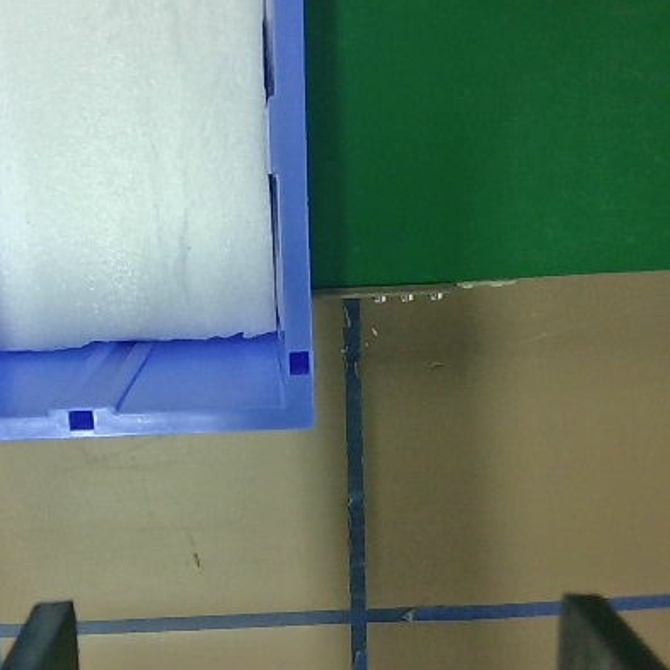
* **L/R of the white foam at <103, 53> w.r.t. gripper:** Left
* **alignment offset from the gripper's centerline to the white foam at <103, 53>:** Left: 9 cm; up: 17 cm
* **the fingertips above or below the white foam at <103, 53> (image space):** Below
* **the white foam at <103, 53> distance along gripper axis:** 27 cm
